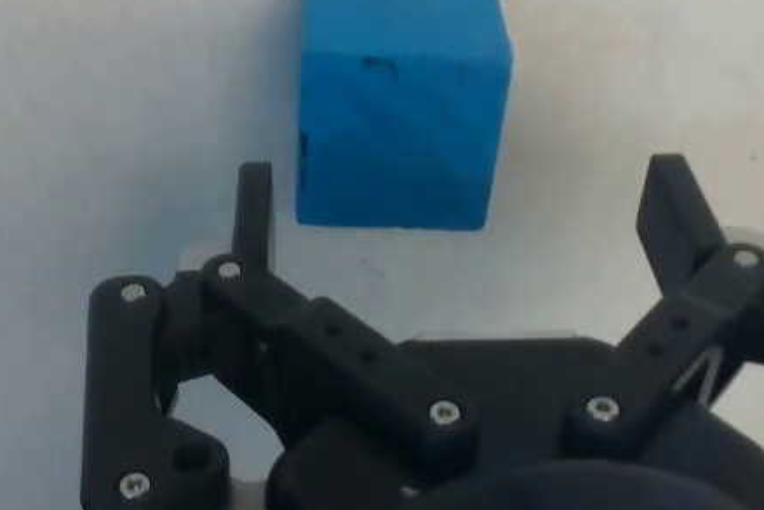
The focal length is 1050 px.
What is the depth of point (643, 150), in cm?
31.6
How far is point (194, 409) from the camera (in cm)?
39.4
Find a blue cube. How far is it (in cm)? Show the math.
Pixel: (397, 93)
Endpoints: (300, 92), (507, 99)
Size in the image = √((507 - 300)² + (99 - 92)²) = 207 px
Physical size ≈ 4.8 cm
Distance = focal length · physical size / size in the image = 1050 · 4.8 / 207 = 24.3 cm
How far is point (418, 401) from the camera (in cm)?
13.7
